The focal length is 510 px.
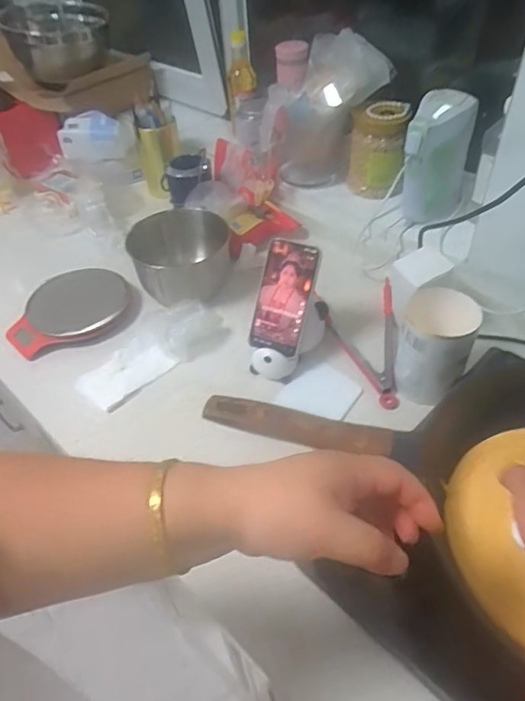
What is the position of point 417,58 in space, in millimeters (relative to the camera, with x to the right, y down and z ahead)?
(311, -585, 1028)

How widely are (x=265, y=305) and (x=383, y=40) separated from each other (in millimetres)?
620

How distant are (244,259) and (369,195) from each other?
26.4 cm

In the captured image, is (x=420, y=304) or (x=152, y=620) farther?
(x=152, y=620)

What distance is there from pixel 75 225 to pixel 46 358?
1.207ft

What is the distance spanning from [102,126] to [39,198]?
207 mm

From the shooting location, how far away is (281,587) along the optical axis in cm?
54.1

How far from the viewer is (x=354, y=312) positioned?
84.9 centimetres

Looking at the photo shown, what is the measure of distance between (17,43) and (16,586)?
4.309 feet

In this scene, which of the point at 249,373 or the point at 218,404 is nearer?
the point at 218,404

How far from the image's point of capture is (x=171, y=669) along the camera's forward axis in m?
1.194

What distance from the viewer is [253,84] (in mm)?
1174

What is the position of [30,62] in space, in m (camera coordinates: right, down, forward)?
(-0.562, -0.696, 1.239)

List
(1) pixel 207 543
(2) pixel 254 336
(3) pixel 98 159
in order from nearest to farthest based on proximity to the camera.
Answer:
1. (1) pixel 207 543
2. (2) pixel 254 336
3. (3) pixel 98 159

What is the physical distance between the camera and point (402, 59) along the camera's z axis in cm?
100.1

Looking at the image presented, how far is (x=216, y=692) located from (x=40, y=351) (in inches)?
36.78

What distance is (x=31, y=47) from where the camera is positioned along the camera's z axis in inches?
45.85

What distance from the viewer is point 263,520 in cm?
29.3

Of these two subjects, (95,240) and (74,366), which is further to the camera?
(95,240)

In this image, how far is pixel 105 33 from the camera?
1.285 metres

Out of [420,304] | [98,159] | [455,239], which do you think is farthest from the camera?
[98,159]

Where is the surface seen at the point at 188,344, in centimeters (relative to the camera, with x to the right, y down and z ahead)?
(-11.3, -0.9, 77.6)

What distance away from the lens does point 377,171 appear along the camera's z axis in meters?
0.921
